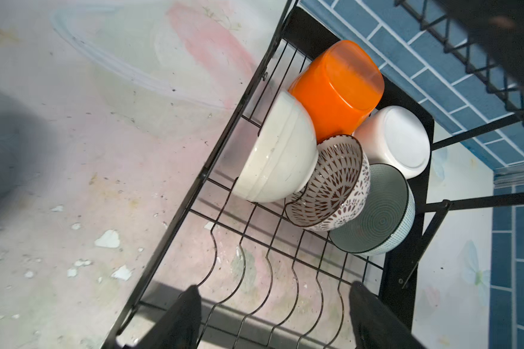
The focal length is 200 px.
1. gripper has to go left to reach the orange bowl near (x=338, y=89)?
[A] No
[B] Yes
A
2. Which side of the fingers is the cream bowl near (x=282, y=158) on, and how far over?
Right by 0.4 inches.
3. How far should the end effector advance along its axis to be level with the cream bowl near (x=282, y=158)?
[A] 7.6 inches
[B] 4.0 inches
B
